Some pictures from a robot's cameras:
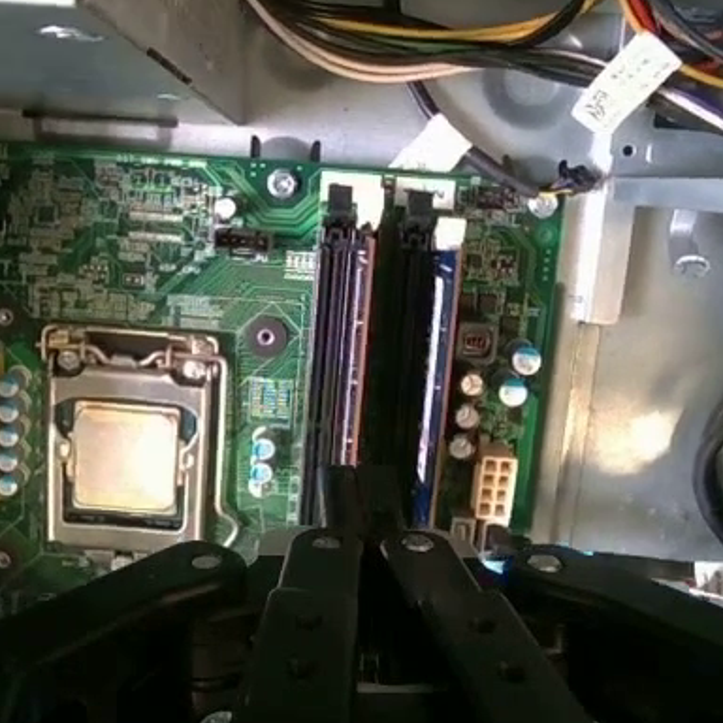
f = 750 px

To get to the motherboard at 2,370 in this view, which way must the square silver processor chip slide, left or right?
left
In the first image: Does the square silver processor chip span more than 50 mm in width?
no
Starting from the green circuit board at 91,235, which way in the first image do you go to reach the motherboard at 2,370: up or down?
down
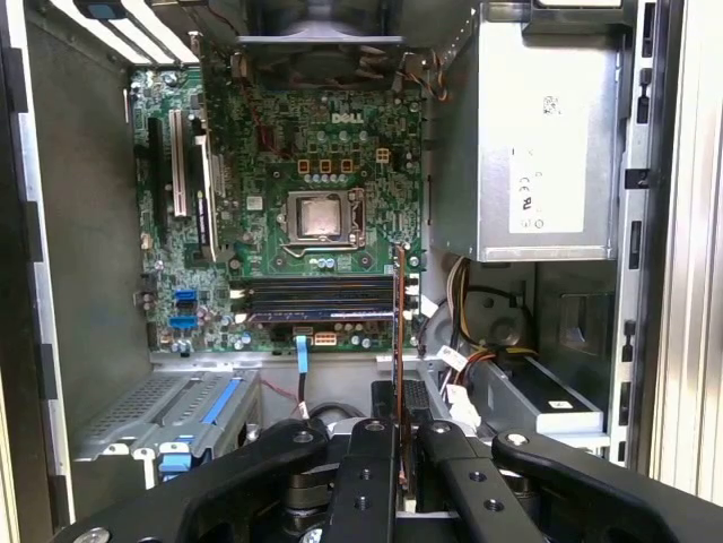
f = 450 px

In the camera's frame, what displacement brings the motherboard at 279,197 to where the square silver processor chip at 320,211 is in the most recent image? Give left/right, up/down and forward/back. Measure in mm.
right by 36 mm, down by 13 mm, back by 3 mm
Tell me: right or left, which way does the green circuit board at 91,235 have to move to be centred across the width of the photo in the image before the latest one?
right
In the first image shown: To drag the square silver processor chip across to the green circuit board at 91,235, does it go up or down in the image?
up
